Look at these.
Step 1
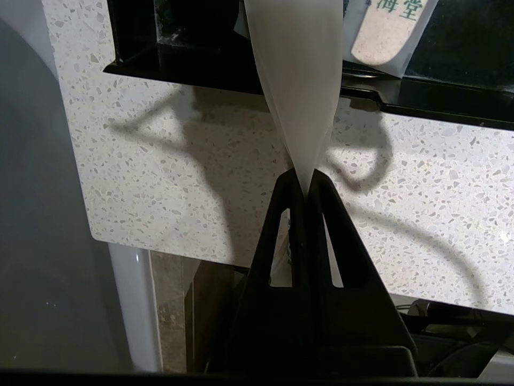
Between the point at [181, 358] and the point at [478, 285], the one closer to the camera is the point at [478, 285].
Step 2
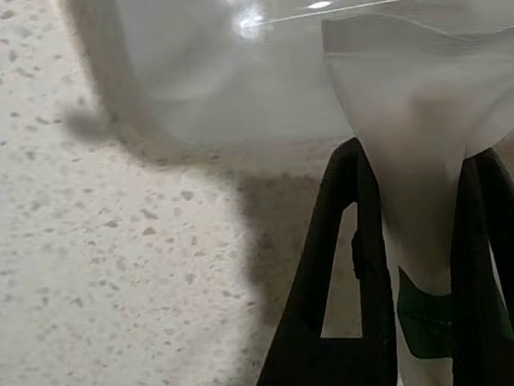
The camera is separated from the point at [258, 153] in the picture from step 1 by 0.232 m.
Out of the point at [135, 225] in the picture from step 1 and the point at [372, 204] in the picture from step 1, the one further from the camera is the point at [135, 225] in the picture from step 1.
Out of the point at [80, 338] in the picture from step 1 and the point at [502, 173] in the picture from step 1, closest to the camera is the point at [502, 173] in the picture from step 1.
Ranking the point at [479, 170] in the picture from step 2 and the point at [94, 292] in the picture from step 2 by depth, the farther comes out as the point at [94, 292] in the picture from step 2.
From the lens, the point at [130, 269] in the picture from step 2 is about 0.228 m away.
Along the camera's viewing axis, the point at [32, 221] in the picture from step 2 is 0.224 m out.
